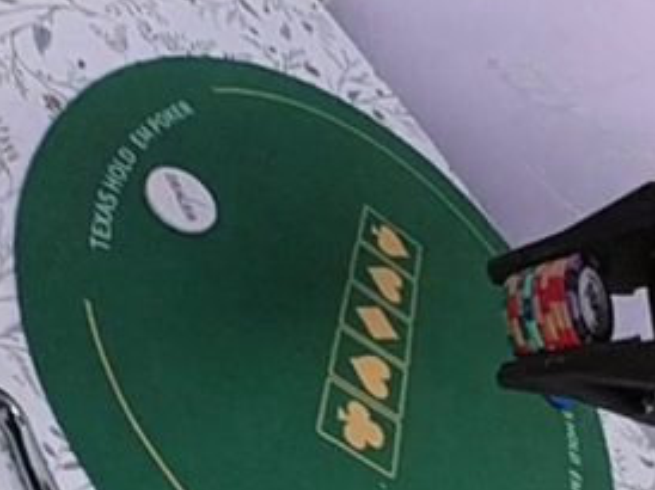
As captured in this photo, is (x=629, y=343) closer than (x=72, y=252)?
Yes

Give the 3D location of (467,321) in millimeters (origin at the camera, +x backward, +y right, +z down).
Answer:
(-604, 105, 57)

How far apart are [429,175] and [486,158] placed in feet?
0.38

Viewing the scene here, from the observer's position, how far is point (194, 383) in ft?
1.32

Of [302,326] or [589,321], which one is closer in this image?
[589,321]

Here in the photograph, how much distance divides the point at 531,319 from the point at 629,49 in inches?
19.28

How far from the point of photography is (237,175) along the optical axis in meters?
0.53

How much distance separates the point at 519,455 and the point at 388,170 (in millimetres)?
256

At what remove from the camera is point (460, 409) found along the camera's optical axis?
0.53 metres

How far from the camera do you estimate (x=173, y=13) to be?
2.017 feet

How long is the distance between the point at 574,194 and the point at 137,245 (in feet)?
1.53

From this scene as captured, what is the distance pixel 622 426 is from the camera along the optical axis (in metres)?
0.66

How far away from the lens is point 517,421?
22.15 inches

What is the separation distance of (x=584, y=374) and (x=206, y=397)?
19.5cm

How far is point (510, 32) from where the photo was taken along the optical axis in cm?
76.6

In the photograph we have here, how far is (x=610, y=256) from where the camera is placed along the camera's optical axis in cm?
30.6

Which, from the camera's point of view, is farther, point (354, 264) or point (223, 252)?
point (354, 264)

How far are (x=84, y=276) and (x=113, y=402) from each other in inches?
2.82

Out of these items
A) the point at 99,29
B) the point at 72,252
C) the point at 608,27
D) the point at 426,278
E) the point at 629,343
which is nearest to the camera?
the point at 629,343

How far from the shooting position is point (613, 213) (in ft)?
1.01

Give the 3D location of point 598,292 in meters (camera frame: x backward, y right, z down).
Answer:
(-0.304, 0.105, 0.018)

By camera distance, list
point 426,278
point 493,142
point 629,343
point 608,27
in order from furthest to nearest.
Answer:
point 493,142
point 608,27
point 426,278
point 629,343

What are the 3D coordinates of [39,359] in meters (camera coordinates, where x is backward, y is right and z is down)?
(-0.354, -0.132, 0.051)
